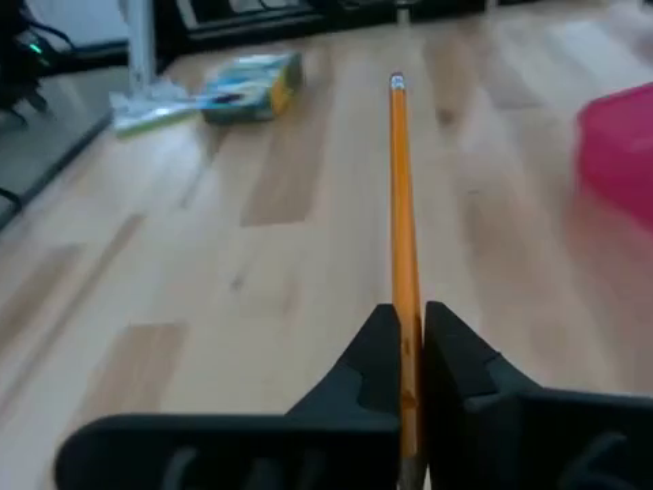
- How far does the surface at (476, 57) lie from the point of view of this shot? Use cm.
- 44.0 centimetres
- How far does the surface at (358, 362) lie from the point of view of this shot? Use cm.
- 7.3 centimetres
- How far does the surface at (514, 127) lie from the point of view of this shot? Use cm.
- 32.2 centimetres
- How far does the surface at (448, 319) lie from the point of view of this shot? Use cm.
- 9.2 centimetres
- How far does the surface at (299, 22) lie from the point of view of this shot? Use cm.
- 58.6 centimetres
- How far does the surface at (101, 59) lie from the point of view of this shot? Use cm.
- 62.4 centimetres
